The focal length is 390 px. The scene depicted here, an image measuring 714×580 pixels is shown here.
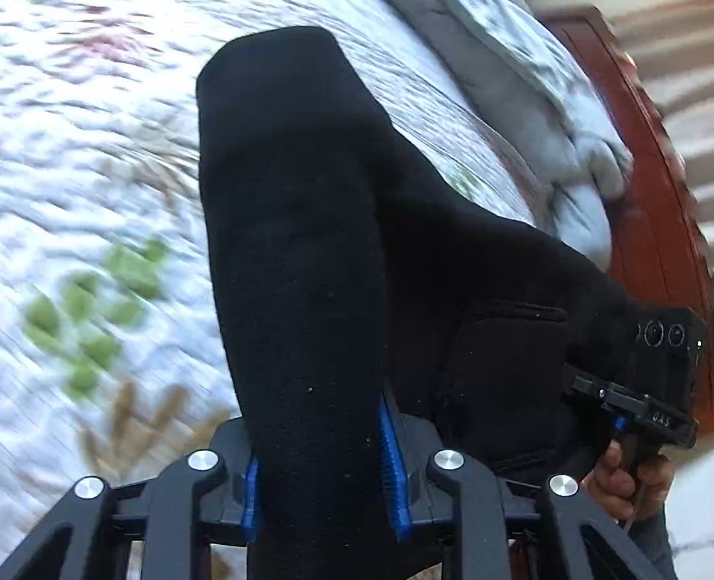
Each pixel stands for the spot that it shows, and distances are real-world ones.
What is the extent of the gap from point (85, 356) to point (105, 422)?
0.036 meters

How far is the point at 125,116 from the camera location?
20.3cm

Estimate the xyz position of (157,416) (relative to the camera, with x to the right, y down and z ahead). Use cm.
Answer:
(-10.9, 7.1, 18.4)

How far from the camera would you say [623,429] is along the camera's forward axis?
0.732 feet

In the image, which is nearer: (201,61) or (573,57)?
(201,61)

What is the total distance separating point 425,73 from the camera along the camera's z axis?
0.652 metres

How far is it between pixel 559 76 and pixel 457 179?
518mm

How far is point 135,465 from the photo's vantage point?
165 mm

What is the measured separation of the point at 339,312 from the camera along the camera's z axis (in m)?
0.094

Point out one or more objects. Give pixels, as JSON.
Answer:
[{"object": "grey sleeve", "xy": [655, 542]}]

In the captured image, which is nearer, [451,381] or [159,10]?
[451,381]

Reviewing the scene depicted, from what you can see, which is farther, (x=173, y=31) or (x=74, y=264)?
(x=173, y=31)

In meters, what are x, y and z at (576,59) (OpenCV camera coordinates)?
(0.949, -0.957, 1.206)

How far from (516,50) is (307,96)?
0.837m

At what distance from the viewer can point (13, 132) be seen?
139 millimetres

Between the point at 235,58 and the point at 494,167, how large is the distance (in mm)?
735

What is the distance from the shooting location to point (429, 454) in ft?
0.259

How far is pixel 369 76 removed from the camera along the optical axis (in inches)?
19.31
